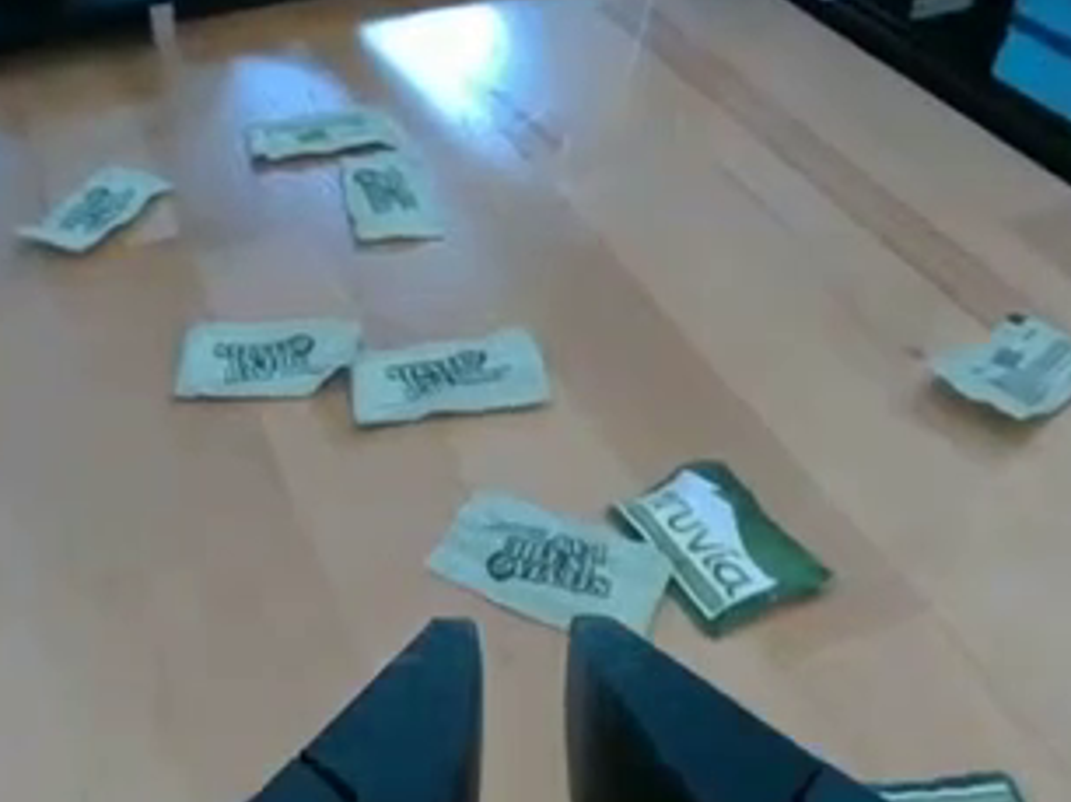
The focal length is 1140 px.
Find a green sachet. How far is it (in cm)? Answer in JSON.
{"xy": [743, 569], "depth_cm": 30.2}
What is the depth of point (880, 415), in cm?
34.6
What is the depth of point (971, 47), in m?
0.727
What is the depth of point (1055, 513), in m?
0.316
